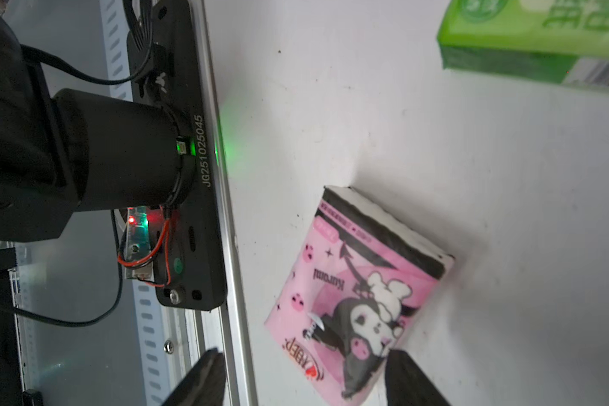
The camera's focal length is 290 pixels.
**Is the robot's tool lined up with the pink tissue packet, allowing 1 cm of error? Answer yes or no.**
No

**For the TCP to reach the black base plate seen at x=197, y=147, what translation is needed in the TCP frame?**
The arm brings its fingertips to the black base plate by translating the gripper 6.5 cm left, 3.6 cm up and 11.5 cm forward.

**Please report the distance between the lens and the pink tissue packet.**
The camera is separated from the pink tissue packet by 10.7 cm.

